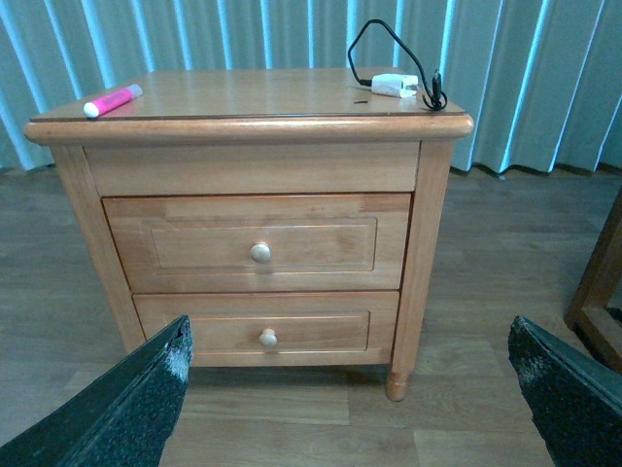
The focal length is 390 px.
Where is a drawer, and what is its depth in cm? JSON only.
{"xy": [344, 328], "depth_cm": 56.5}
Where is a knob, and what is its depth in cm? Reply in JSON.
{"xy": [259, 252], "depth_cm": 47.3}
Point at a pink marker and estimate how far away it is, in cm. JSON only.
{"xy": [115, 99], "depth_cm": 44.4}
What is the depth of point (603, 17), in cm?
119.4
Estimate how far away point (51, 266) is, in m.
1.032
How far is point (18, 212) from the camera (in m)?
1.300
